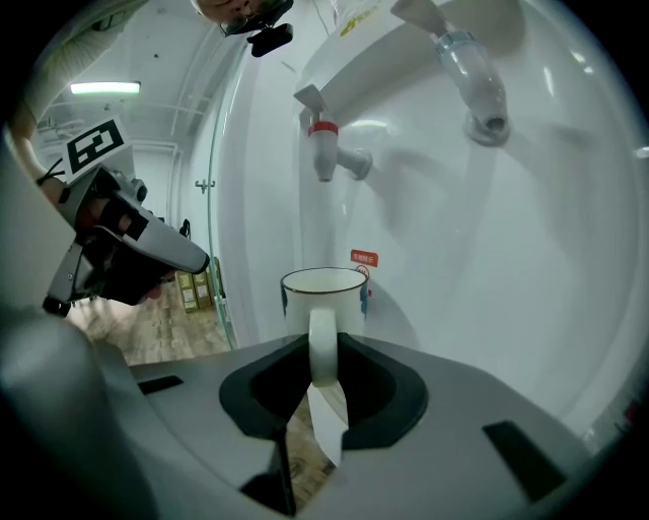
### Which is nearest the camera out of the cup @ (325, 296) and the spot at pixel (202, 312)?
The cup @ (325, 296).

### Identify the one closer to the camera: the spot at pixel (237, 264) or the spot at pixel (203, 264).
The spot at pixel (203, 264).

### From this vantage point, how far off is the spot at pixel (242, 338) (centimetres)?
44 centimeters.

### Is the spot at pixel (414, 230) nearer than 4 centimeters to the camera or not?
No.

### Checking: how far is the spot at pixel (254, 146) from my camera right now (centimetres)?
40 centimeters.

